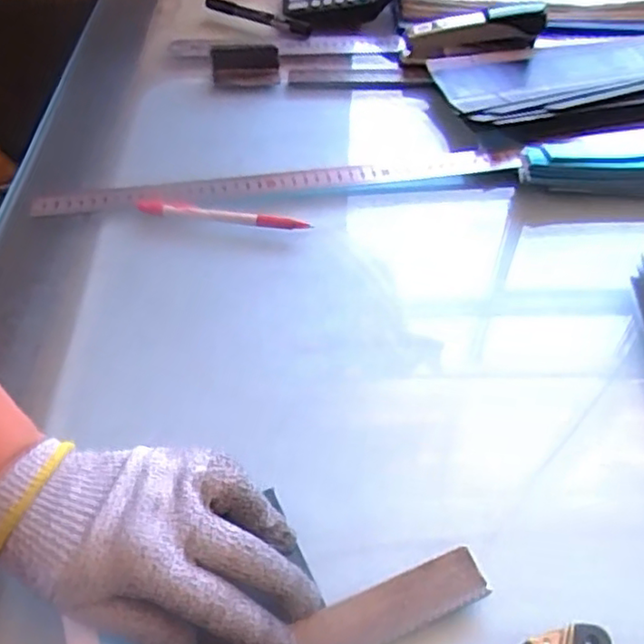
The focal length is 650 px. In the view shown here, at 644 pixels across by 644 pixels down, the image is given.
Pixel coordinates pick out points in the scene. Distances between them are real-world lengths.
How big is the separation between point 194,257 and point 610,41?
60.7 centimetres

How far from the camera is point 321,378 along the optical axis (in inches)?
17.40

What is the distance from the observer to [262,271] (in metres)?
0.513

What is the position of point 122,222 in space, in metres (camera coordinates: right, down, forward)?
(-0.166, -0.083, 0.541)

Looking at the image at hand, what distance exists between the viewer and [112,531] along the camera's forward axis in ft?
1.018

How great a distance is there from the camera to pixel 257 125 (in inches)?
25.27

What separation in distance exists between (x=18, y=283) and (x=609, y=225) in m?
0.512

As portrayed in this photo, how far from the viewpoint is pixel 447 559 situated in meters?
0.352

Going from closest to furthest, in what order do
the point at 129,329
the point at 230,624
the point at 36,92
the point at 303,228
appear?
the point at 230,624
the point at 129,329
the point at 303,228
the point at 36,92

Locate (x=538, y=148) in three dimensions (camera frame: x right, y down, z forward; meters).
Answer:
(0.191, -0.154, 0.574)

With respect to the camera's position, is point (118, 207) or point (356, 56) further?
point (356, 56)

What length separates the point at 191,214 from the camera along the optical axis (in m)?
0.543

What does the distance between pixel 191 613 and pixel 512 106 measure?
0.548 metres

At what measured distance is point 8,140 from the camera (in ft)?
6.048

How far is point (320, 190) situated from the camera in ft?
1.914

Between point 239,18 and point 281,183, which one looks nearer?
point 281,183

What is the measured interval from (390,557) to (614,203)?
1.308 feet

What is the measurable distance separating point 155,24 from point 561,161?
0.520 metres

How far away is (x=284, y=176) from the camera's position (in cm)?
56.9

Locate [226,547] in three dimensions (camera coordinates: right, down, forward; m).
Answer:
(-0.046, 0.109, 0.315)

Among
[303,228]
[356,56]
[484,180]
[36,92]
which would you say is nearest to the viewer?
[303,228]

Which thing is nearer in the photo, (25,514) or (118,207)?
(25,514)

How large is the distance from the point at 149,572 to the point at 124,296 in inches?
9.61
